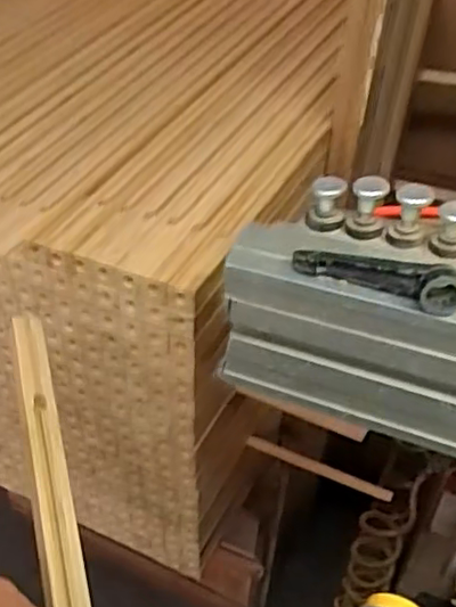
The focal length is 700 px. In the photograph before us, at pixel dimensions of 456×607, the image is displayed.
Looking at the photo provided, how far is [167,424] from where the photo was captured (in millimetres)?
702

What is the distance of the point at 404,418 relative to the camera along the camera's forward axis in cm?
44.9

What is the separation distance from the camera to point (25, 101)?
95.1cm

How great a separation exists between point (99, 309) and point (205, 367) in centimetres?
11.2

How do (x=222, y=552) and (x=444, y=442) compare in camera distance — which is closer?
(x=444, y=442)

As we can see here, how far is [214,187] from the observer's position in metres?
0.706

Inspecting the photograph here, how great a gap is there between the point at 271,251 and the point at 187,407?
0.860 feet

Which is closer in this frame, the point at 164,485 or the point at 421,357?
the point at 421,357

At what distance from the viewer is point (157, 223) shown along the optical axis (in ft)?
2.115

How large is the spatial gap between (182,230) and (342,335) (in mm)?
249

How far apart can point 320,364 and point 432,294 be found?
8.2cm

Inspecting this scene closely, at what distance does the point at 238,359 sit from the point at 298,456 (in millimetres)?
460

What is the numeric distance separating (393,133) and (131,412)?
58.0 centimetres

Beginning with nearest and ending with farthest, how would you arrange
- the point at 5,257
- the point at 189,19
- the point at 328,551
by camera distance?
the point at 5,257 → the point at 189,19 → the point at 328,551

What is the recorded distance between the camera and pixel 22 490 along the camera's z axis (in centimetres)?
101.8

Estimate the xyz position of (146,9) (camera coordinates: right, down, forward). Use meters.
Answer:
(-0.133, -0.444, 1.162)

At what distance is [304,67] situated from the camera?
3.063ft

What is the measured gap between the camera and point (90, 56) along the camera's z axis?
1036 millimetres

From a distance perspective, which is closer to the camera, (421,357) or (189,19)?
(421,357)

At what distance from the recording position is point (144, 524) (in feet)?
2.916

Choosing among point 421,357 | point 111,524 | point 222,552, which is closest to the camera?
point 421,357

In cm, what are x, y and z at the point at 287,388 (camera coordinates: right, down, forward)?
(3.9, 5.8, 47.8)

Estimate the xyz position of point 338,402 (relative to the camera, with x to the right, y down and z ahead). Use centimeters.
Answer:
(7.0, 6.6, 46.6)
